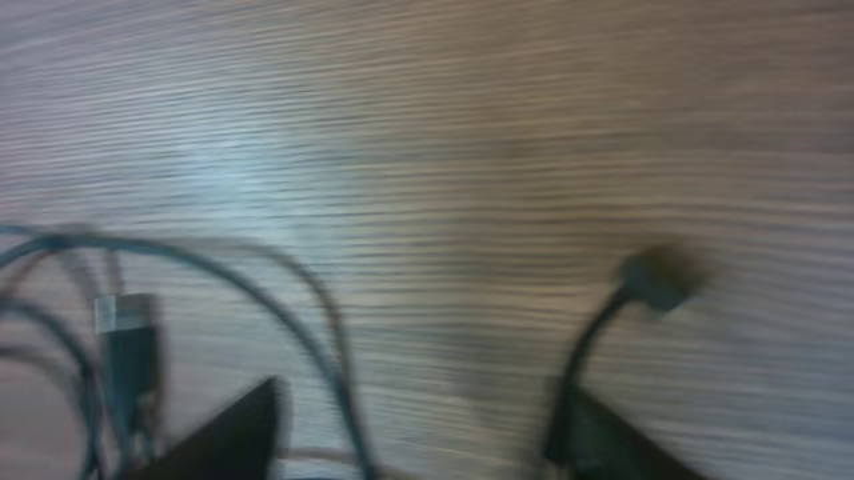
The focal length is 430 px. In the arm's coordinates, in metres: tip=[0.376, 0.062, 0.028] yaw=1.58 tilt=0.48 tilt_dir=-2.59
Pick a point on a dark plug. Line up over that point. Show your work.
Dark plug: pixel (657, 279)
Where the gripper would land: (454, 351)
Error right in the image ≈ 0.055 m
Error up in the image ≈ 0.023 m
Image right, in the arm's axes = (cos(yaw), sin(yaw)) = (cos(1.58), sin(1.58)) = (-0.009, 1.000)
Image up, in the arm's axes = (-sin(yaw), cos(yaw)) = (-1.000, -0.009)
Move = error right × image right + error up × image up = 0.055 × (-0.009, 1.000) + 0.023 × (-1.000, -0.009) = (-0.023, 0.055) m
Goal = tip + move = (0.376, 0.062) + (-0.023, 0.055) = (0.353, 0.117) m
Length of the move = √((-0.023)² + 0.055²) = 0.060 m
Already lined up (within 0.02 m)? 0.060 ≥ 0.02, so no
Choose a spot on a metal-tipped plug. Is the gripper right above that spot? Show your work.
Metal-tipped plug: pixel (123, 327)
Where the gripper would land: (454, 351)
Error right in the image ≈ -0.132 m
Error up in the image ≈ -0.002 m
Image right, in the arm's axes = (cos(yaw), sin(yaw)) = (cos(1.58), sin(1.58)) = (-0.009, 1.000)
Image up, in the arm's axes = (-sin(yaw), cos(yaw)) = (-1.000, -0.009)
Move = error right × image right + error up × image up = -0.132 × (-0.009, 1.000) + (-0.002) × (-1.000, -0.009) = (0.003, -0.132) m
Goal = tip + move = (0.376, 0.062) + (0.003, -0.132) = (0.379, -0.070) m
Length of the move = √(0.003² + (-0.132)²) = 0.132 m
Lined up (within 0.02 m)? 0.132 ≥ 0.02, so no
